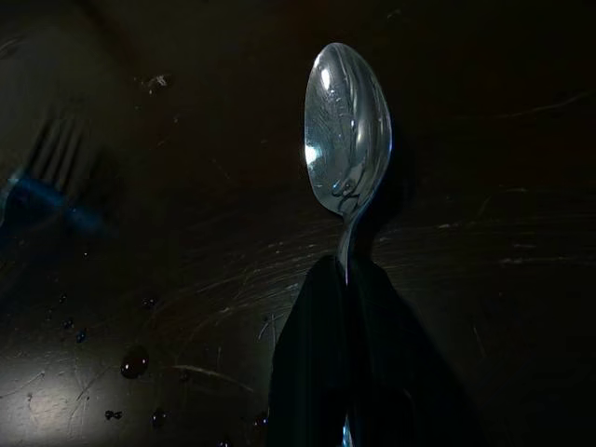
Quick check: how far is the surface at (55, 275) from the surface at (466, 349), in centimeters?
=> Just about 16.3 cm.
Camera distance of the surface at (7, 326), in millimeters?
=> It's 156 mm away.
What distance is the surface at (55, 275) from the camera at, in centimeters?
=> Somewhere near 16.1 cm.
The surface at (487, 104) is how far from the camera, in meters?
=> Roughly 0.121 m from the viewpoint.
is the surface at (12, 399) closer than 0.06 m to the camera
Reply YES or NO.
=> NO
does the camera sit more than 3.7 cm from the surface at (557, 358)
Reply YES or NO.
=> YES
